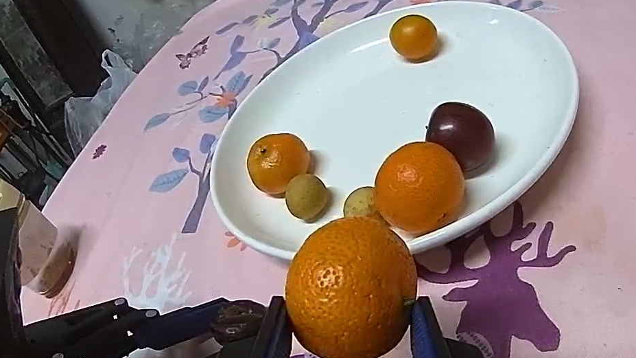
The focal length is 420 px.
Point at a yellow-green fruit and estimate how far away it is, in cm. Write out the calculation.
Position in the image: (305, 197)
Edges: (290, 181), (321, 212)
Apparent size = sqrt((321 - 290)^2 + (212 - 181)^2) = 44 px
True size ≈ 2.6 cm
Depth = focal length * true size / apparent size = 420 * 2.6 / 44 = 24.8 cm
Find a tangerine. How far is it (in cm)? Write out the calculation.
Position in the image: (278, 157)
Edges: (252, 182), (300, 139)
Apparent size = sqrt((300 - 252)^2 + (182 - 139)^2) = 64 px
True size ≈ 4.3 cm
Depth = focal length * true size / apparent size = 420 * 4.3 / 64 = 28.2 cm
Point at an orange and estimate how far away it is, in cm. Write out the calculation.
Position in the image: (350, 281)
Edges: (288, 270), (405, 305)
Apparent size = sqrt((405 - 288)^2 + (305 - 270)^2) = 122 px
True size ≈ 3.5 cm
Depth = focal length * true size / apparent size = 420 * 3.5 / 122 = 12.0 cm
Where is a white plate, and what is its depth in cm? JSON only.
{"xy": [347, 95], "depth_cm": 33.7}
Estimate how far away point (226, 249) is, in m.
0.280
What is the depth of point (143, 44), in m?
1.099
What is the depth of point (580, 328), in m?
0.161
